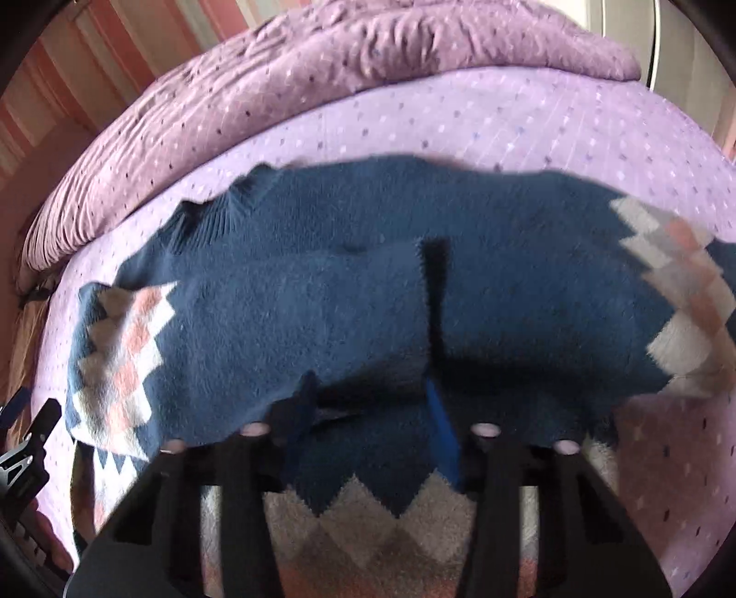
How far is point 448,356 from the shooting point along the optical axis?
13.2cm

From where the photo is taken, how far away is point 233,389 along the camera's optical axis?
0.16 m

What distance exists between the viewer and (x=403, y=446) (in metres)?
0.13

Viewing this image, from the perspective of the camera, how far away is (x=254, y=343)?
172mm

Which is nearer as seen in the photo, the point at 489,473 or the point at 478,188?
the point at 489,473

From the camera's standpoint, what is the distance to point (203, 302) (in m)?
0.20

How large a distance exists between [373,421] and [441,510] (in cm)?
6.0

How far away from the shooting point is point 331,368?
0.15m

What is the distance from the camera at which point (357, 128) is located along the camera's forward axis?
0.922ft

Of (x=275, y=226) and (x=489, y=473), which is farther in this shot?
(x=275, y=226)

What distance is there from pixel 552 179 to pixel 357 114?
248 millimetres

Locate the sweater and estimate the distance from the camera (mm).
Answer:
[368, 299], 155 mm

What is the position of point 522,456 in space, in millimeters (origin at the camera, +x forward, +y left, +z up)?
(61, -42, -42)

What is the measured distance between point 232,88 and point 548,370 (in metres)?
0.50

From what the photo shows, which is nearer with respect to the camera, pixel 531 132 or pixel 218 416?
pixel 218 416

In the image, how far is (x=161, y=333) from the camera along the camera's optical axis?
19.7 cm

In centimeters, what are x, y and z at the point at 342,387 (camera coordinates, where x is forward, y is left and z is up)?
(14.3, 1.3, -4.4)

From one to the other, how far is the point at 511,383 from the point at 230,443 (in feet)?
0.40
